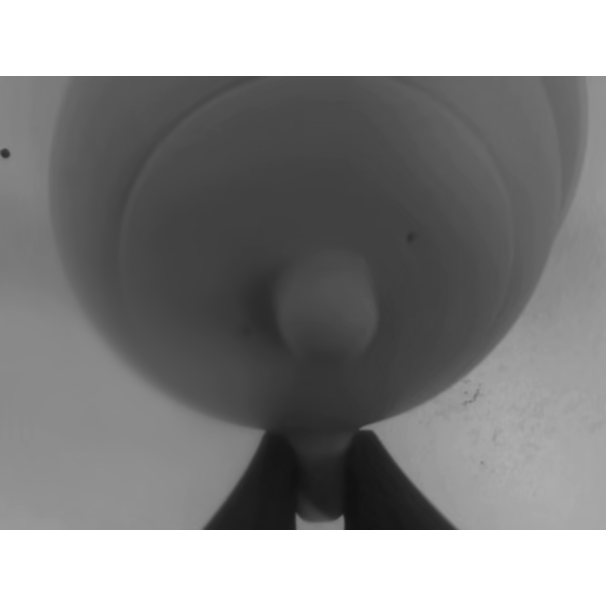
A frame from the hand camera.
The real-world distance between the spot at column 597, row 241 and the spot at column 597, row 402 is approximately 2.6 inches.
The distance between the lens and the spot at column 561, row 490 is 7.7 inches.
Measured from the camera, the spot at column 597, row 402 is 7.1 inches away.
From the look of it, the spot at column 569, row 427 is 7.3 inches from the camera.
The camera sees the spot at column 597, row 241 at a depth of 6.2 inches.
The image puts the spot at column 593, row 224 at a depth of 6.1 inches.
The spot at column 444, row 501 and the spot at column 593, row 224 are 5.0 inches apart.
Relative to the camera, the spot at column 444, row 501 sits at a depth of 8.0 inches.
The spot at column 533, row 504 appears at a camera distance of 7.9 inches.
